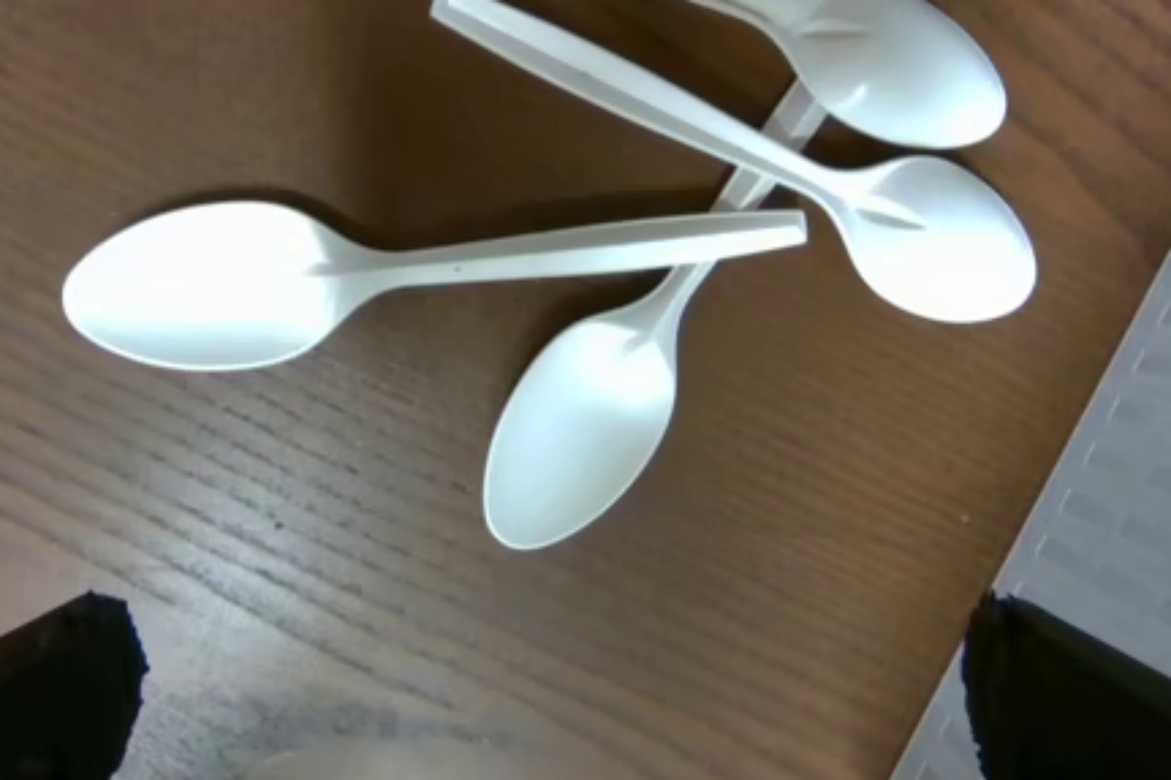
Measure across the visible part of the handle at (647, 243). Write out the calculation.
Actual size ~ 10.0 cm
Opposite edges: (380, 271), (805, 228)
Size in pixels = sqrt((805 - 380)**2 + (271 - 228)**2) = 427 px
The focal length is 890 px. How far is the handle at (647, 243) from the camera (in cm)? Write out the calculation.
Distance from the camera = focal length * actual size / size in pixels = 890 * 10.0 / 427 = 20.8 cm
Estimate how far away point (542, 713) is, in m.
0.228
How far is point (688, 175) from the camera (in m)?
0.217
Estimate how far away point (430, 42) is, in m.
0.207
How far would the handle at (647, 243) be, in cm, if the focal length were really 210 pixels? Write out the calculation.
Distance from the camera = focal length * actual size / size in pixels = 210 * 10.0 / 427 = 4.9 cm
